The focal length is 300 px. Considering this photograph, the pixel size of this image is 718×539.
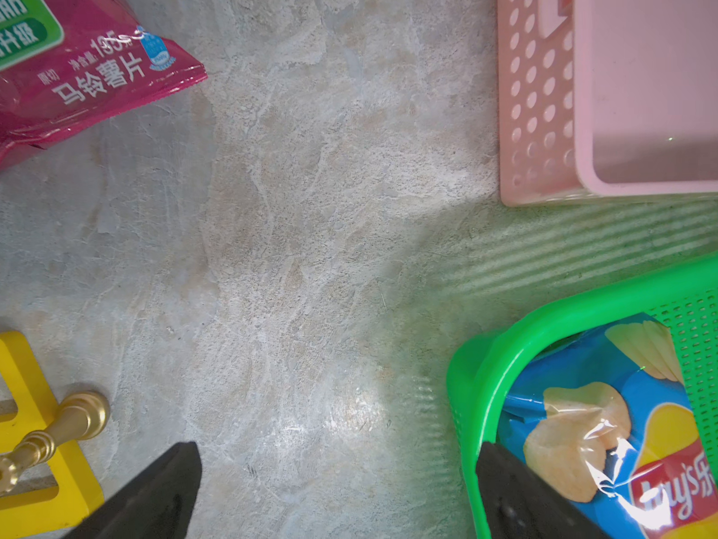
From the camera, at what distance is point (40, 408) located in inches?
6.94

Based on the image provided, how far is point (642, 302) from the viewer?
156mm

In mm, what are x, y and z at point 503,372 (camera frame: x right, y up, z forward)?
(66, -45, 143)

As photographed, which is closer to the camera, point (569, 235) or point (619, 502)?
point (619, 502)

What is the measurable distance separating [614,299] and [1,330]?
1.188ft

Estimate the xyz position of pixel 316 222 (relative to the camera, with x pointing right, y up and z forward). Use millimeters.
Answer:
(-33, 32, 221)

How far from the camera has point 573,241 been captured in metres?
0.26

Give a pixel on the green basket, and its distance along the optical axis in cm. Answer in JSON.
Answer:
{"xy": [573, 307], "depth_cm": 15.0}

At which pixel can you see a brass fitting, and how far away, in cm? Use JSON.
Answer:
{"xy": [51, 438], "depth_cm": 15.6}

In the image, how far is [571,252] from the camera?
25.7 centimetres

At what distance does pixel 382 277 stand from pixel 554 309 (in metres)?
0.11

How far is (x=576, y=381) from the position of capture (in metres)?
0.18

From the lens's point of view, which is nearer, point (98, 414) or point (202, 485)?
point (98, 414)

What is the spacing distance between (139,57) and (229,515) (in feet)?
0.92

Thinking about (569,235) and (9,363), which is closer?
(9,363)

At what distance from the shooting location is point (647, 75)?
0.26 metres

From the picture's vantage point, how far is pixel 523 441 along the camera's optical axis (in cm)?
17.5

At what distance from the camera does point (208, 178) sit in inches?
8.14

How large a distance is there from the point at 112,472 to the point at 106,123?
225 mm
